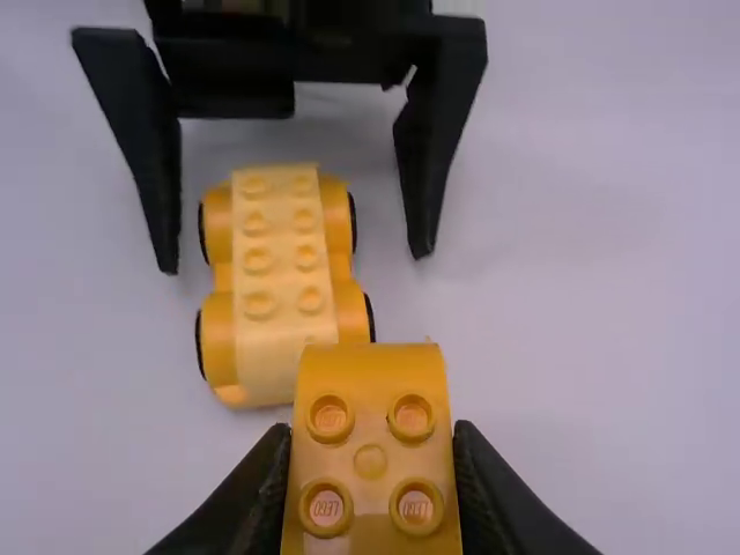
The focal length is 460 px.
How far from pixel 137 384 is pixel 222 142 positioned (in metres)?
0.125

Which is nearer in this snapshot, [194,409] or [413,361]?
[413,361]

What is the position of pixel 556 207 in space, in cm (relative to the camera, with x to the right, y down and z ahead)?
(9.4, -3.8, 23.0)

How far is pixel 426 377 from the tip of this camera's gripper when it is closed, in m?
0.018

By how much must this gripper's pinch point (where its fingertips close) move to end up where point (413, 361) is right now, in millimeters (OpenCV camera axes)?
(9, -17, 6)

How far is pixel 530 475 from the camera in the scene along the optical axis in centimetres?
16.6

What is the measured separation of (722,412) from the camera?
186 mm

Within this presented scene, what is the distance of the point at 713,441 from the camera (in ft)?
0.588

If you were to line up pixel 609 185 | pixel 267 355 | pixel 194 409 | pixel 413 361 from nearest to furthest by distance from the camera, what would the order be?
pixel 413 361 → pixel 267 355 → pixel 194 409 → pixel 609 185

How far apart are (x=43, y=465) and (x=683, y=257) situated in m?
0.285

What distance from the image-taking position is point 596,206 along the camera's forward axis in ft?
0.765

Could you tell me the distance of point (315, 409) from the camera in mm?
93

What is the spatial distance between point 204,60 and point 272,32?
0.030 m

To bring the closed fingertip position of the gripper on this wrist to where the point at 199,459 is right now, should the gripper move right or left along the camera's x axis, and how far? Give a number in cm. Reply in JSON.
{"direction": "left", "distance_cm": 6.1}

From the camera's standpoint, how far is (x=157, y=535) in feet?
0.475

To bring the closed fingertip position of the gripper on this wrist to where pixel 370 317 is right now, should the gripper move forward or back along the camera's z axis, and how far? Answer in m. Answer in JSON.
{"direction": "forward", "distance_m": 0.069}

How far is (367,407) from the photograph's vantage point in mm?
93

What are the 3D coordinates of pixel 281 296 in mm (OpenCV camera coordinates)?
(-29, 4, 146)

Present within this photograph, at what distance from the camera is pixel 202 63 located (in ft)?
0.580

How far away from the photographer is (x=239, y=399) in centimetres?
15.0

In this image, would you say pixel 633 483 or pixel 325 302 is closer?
pixel 325 302

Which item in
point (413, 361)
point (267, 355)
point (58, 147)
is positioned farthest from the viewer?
point (58, 147)

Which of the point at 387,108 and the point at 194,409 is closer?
the point at 194,409

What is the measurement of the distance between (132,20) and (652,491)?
1.165 ft

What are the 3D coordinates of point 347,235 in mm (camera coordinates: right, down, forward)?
(-9, -19, 178)

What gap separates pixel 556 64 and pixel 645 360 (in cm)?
19.8

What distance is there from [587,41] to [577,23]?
0.019m
